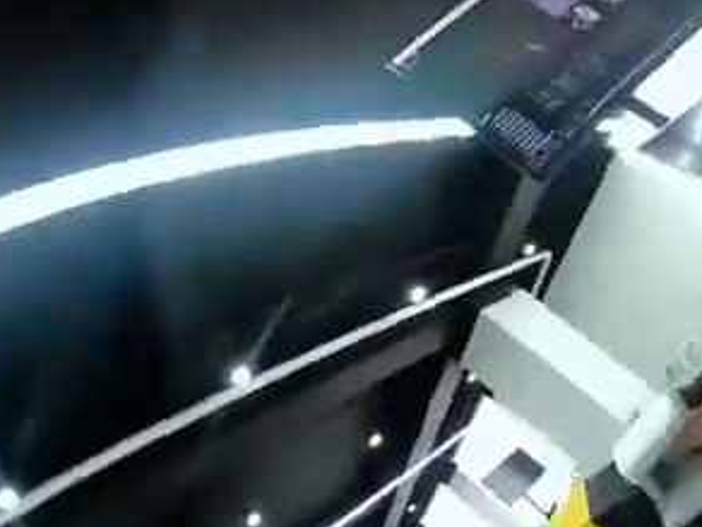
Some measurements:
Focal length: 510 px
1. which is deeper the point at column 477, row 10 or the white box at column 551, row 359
The white box at column 551, row 359 is the more distant one.
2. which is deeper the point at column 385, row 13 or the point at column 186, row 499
The point at column 186, row 499 is the more distant one.
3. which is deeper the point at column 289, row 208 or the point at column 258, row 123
The point at column 289, row 208 is the more distant one.
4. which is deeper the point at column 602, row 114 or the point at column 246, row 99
The point at column 246, row 99 is the more distant one.
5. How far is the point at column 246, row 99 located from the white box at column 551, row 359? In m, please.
Estimated: 3.33 m.
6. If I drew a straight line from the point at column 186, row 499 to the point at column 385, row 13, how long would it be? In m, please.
I'd say 3.59 m.
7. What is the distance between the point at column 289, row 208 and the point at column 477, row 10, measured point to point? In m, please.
Just about 2.18 m.
